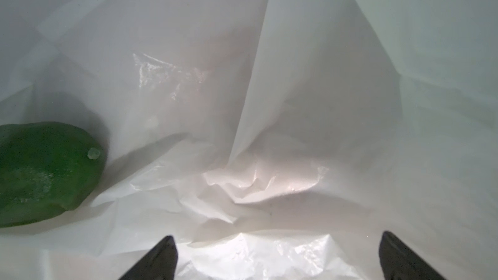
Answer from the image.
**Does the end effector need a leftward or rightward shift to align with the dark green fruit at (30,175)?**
The side of the gripper that the dark green fruit at (30,175) is on is the left.

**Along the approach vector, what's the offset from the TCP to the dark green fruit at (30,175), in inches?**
Ignoring sideways offset, the dark green fruit at (30,175) is ahead of the fingertips along the tool axis by 2 inches.

